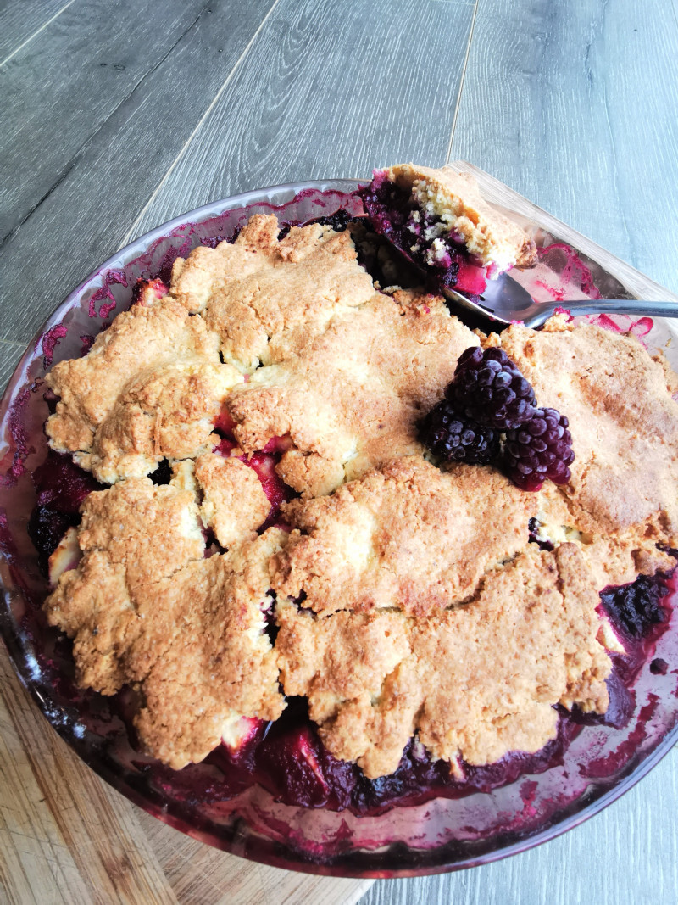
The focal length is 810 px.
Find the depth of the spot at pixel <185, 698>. The spot at pixel <185, 698> is at a depth of 24.1 cm.
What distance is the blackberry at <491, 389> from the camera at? The distance from the camera to the blackberry at <491, 389> is 24.7 cm.
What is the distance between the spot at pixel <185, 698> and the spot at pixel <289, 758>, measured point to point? The spot at pixel <185, 698> and the spot at pixel <289, 758> sit about 3.6 cm from each other.
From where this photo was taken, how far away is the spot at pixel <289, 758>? From the viewpoint of this photo, the spot at pixel <289, 758> is 24.2 cm away.
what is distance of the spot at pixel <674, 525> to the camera Relative to the camera, the spot at pixel <674, 525> sits at a depth of 27.6 cm.
